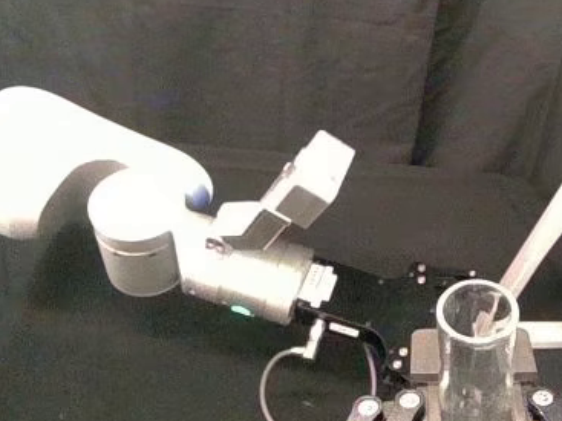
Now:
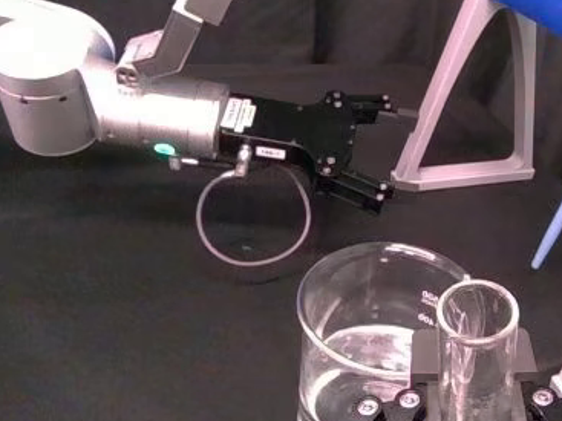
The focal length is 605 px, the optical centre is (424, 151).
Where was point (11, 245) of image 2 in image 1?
[90, 364]
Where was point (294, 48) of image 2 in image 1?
[393, 146]
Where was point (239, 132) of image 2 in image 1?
[315, 307]
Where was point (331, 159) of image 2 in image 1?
[404, 351]
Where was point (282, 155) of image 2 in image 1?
[355, 333]
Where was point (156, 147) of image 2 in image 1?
[234, 308]
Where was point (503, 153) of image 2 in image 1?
out of view
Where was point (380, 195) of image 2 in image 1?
hidden
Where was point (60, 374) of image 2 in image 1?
out of view
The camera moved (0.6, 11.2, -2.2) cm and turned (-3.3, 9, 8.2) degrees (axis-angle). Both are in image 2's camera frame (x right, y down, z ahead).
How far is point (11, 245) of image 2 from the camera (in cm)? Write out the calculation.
Match in image 1: (90, 364)
Lens distortion: small
Without the rotation = (90, 364) rotated by (3.3, -9, -8.2) degrees = (-1, 401)
Shift in y = 401 - 245 = 156 px
Pixels from centre = 401 - 151 = 250 px
Depth = (focal length * move down - pixels from centre * move ahead) / shift = (605 * 11.2 - 250 * (-2.2)) / 156 = (6776 - (-550)) / 156 = 7326 / 156 = 47.0 cm
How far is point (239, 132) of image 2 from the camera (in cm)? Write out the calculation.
Match in image 1: (315, 307)
Lens distortion: small
Without the rotation = (315, 307) rotated by (3.3, -9, -8.2) degrees = (238, 297)
Shift in y = 297 - 132 = 165 px
Pixels from centre = 297 - 151 = 146 px
Depth = (focal length * move down - pixels from centre * move ahead) / shift = (605 * 11.2 - 146 * (-2.2)) / 165 = (6776 - (-321.2)) / 165 = 7097.2 / 165 = 43.0 cm
